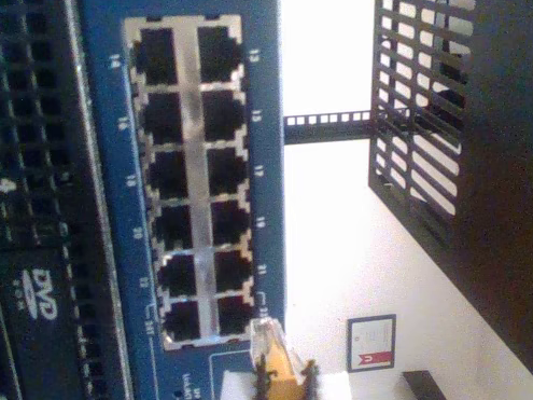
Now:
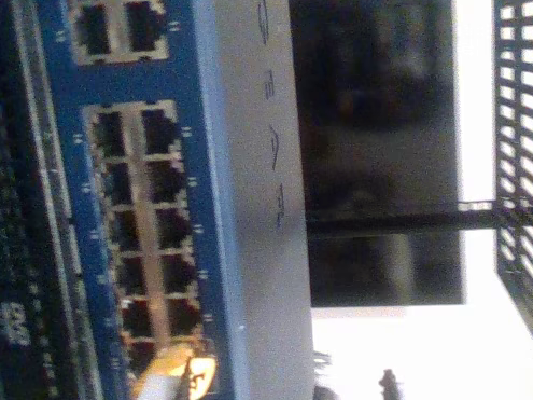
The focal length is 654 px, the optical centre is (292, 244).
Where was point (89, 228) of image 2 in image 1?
[125, 172]
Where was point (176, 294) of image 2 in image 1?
[226, 246]
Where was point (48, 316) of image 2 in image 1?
[83, 282]
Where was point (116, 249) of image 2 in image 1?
[157, 197]
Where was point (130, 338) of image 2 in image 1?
[169, 297]
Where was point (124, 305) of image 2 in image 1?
[163, 262]
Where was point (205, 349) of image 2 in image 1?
[255, 304]
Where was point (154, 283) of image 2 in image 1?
[201, 234]
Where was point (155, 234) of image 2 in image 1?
[207, 178]
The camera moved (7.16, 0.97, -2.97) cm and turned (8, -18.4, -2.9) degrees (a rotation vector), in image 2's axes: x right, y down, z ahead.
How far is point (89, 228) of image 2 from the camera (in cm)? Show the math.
In image 1: (125, 172)
Lens distortion: small
Corrected for the turn = (125, 172) rotated by (-8, 18.4, 2.9) degrees = (341, 262)
Parallax in x = 341 - 89 = 252 px
Pixels from centre = 341 - 292 = 49 px
Depth = (focal length * move right - pixels from centre * move ahead) / parallax = (654 * 7.16 - 49 * (-2.97)) / 252 = (4682.64 - (-145.53)) / 252 = 4828.17 / 252 = 19.2 cm
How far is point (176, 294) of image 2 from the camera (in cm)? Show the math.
In image 1: (226, 246)
Lens distortion: small
Corrected for the turn = (226, 246) rotated by (-8, 18.4, 2.9) degrees = (437, 342)
Parallax in x = 437 - 176 = 261 px
Pixels from centre = 437 - 292 = 145 px
Depth = (focal length * move right - pixels from centre * move ahead) / parallax = (654 * 7.16 - 145 * (-2.97)) / 261 = (4682.64 - (-430.65)) / 261 = 5113.29 / 261 = 19.6 cm
